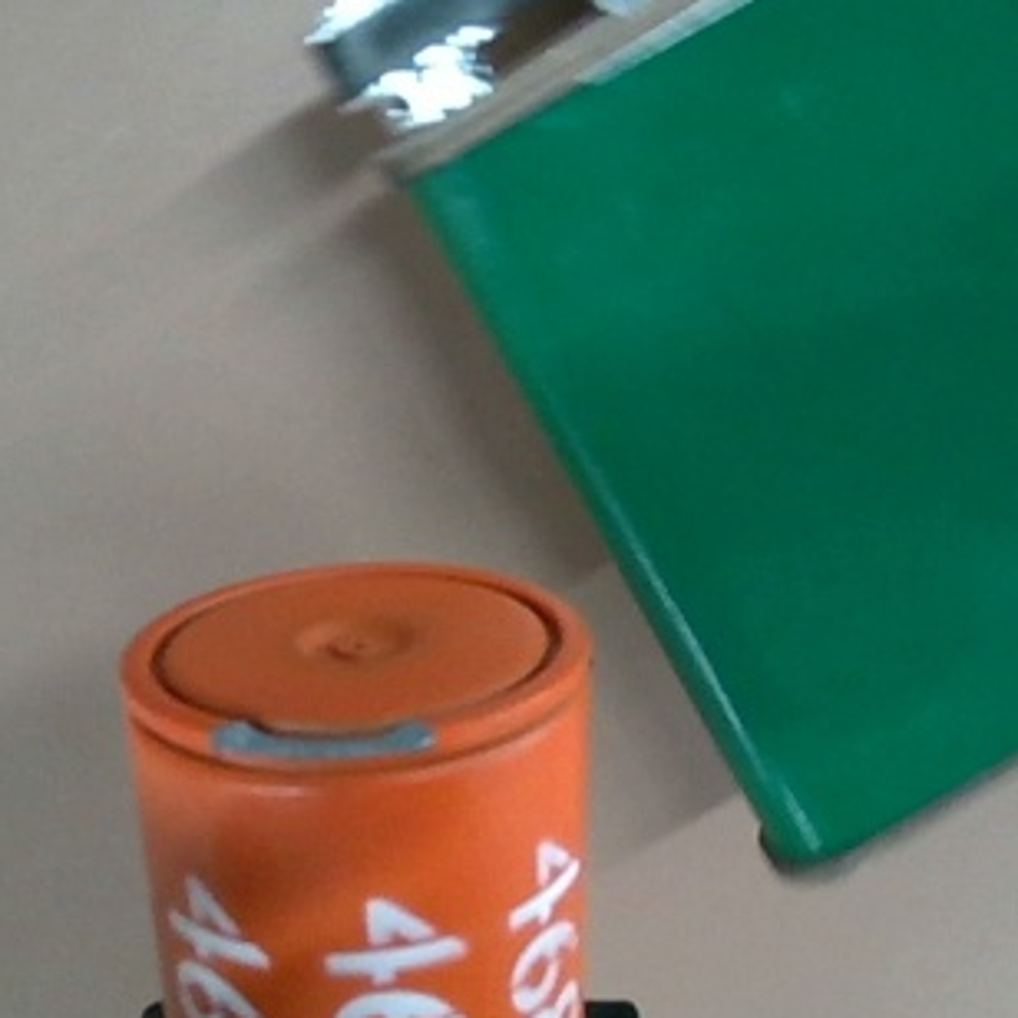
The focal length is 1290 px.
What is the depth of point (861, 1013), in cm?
35.4
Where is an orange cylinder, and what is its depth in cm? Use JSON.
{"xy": [355, 735], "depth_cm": 11.1}
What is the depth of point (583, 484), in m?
0.224
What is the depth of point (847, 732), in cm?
24.3
